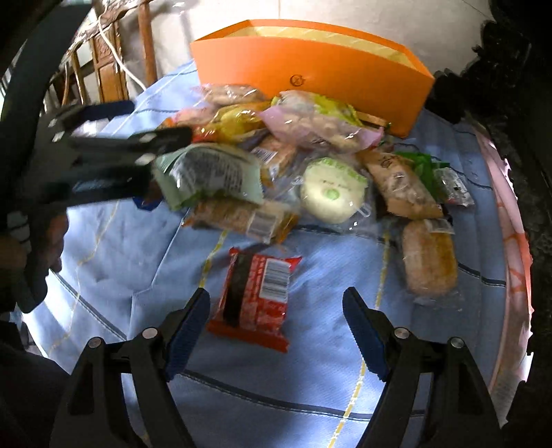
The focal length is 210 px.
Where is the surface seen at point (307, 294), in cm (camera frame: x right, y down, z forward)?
(2.6, 5.1, 17.0)

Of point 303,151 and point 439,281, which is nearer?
point 439,281

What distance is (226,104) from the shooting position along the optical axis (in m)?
0.219

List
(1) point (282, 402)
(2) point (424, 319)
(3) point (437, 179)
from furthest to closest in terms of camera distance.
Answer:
1. (3) point (437, 179)
2. (2) point (424, 319)
3. (1) point (282, 402)

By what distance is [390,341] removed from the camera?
0.068 m

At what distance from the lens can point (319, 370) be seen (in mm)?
142

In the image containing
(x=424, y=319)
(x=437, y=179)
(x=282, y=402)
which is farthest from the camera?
(x=437, y=179)

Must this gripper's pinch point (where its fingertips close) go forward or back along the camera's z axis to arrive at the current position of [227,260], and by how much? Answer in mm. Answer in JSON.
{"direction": "forward", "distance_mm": 51}

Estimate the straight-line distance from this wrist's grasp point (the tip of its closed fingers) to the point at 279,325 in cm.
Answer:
3.2

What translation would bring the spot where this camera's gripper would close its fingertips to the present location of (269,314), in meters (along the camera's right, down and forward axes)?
(-0.006, 0.021, 0.014)

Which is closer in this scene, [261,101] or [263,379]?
[263,379]

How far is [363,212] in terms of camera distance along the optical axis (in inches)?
6.67

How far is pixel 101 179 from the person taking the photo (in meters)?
0.070

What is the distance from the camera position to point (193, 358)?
0.147m

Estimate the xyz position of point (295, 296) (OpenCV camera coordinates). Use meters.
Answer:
(0.016, 0.052, 0.170)

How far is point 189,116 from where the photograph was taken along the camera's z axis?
0.754 ft

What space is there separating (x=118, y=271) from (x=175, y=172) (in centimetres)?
13.0

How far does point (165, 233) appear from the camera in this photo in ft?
0.643

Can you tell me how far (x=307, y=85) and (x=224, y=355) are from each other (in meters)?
0.319

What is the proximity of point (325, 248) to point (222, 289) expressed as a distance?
9.6cm

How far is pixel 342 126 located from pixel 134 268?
0.777 feet

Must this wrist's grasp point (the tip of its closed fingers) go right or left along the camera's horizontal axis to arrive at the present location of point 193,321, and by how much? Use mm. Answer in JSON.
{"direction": "left", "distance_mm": 39}

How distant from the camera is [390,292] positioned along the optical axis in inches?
6.56

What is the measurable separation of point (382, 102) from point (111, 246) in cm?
37.9

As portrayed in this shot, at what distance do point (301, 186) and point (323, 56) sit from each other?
175mm

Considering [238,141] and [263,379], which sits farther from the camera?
[238,141]

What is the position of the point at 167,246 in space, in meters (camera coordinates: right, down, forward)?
(-0.108, 0.013, 0.190)
